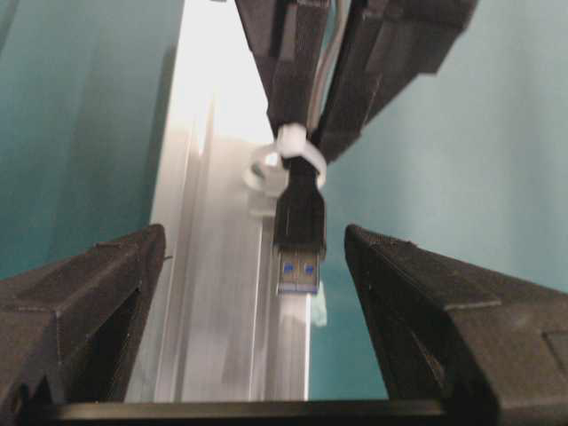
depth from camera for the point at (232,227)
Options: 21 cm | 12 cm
21 cm
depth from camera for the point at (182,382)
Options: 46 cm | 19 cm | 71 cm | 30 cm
19 cm
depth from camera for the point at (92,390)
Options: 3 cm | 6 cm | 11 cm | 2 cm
11 cm
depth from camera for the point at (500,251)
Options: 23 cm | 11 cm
23 cm
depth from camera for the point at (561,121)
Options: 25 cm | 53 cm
25 cm
